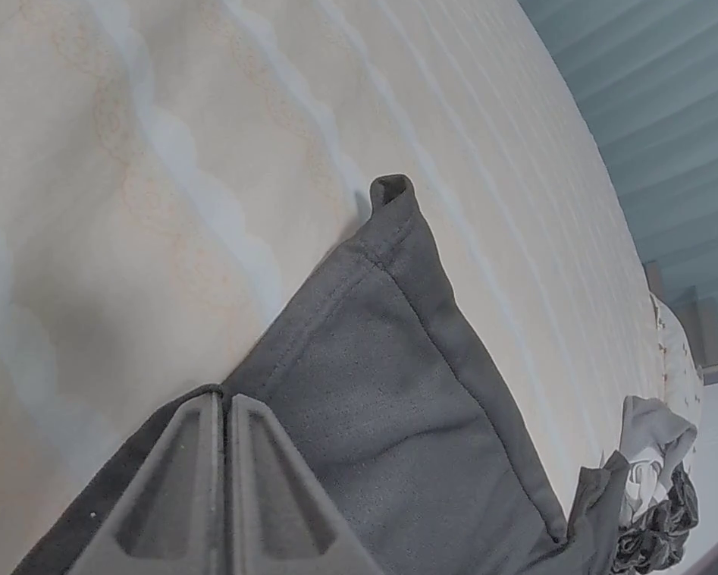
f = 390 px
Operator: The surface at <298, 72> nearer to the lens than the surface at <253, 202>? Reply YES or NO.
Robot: NO.
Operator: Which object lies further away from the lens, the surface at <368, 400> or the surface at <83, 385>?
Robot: surface at <368, 400>
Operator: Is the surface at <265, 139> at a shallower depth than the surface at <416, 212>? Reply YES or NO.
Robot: YES.
